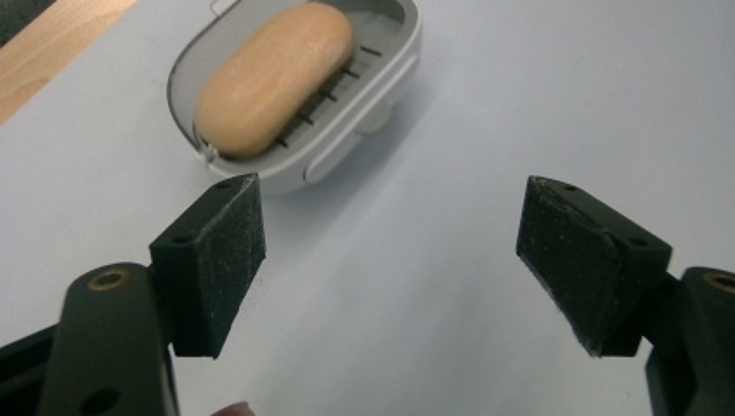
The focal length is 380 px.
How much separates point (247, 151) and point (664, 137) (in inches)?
9.68

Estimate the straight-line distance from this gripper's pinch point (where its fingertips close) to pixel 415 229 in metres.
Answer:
0.111

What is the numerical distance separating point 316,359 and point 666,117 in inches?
10.08

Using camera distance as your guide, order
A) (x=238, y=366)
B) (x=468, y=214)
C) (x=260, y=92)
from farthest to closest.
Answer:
(x=468, y=214), (x=238, y=366), (x=260, y=92)

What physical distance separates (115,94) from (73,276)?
10.9cm

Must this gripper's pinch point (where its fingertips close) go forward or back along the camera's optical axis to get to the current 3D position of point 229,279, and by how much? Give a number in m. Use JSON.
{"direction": "back", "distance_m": 0.020}

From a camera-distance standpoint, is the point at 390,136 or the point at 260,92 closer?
the point at 260,92

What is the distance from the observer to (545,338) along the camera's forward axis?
0.674ft

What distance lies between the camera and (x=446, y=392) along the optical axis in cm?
19.8

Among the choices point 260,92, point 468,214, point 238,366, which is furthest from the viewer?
point 468,214

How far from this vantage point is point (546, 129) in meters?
0.229

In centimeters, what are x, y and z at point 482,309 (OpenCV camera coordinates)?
(6.3, 5.6, 20.7)

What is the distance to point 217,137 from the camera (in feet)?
0.556

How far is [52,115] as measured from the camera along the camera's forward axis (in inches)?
8.74

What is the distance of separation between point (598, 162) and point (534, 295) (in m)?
0.091

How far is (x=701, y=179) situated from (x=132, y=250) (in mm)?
335

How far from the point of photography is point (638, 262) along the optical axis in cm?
7.2

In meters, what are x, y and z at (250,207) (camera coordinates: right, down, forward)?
(-0.031, 0.000, 0.100)

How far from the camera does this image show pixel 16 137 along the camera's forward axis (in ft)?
0.716

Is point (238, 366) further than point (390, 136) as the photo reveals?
No

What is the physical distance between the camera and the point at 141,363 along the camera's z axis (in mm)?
54

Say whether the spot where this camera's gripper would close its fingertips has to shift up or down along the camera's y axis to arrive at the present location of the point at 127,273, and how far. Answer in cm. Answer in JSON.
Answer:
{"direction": "down", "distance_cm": 1.7}

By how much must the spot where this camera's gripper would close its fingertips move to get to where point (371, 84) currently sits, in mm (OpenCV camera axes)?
(-3, -49, 55)

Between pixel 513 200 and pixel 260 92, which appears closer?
pixel 260 92

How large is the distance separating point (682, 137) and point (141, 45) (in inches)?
13.40

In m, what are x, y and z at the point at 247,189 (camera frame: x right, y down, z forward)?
(-0.031, -0.005, 0.097)

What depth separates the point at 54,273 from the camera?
0.668 feet
